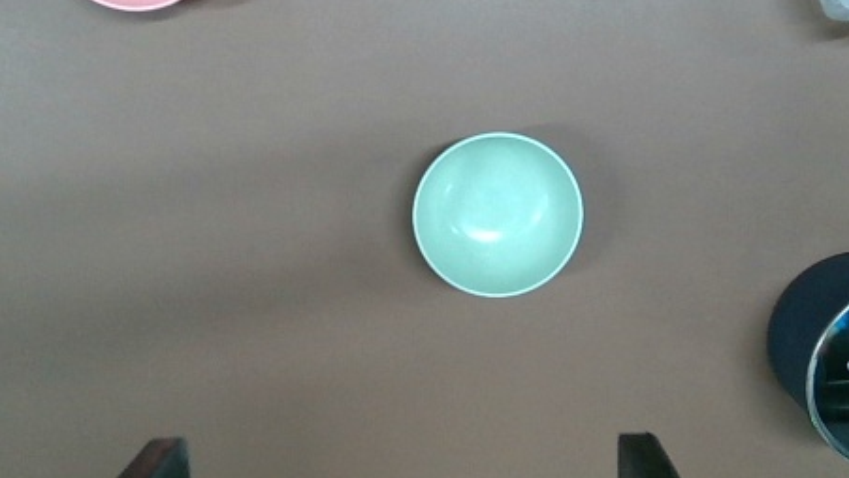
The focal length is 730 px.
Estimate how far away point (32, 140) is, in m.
0.613
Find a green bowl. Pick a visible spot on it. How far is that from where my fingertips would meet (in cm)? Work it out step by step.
Where the fingertips would meet: pixel (406, 445), depth ≈ 16.4 cm
Green bowl: pixel (497, 213), depth ≈ 62.9 cm
Forward = object depth − fingertip depth = 62.9 − 16.4 = 46.5 cm
Right of the fingertips ≈ 4.8 cm
Down from the fingertips ≈ -3.1 cm
Straight-line distance = √(forward² + right² + down²) = √(46.5² + 4.8² + (-3.1)²) = 46.8 cm
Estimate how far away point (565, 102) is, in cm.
61.2
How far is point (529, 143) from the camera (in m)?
0.595
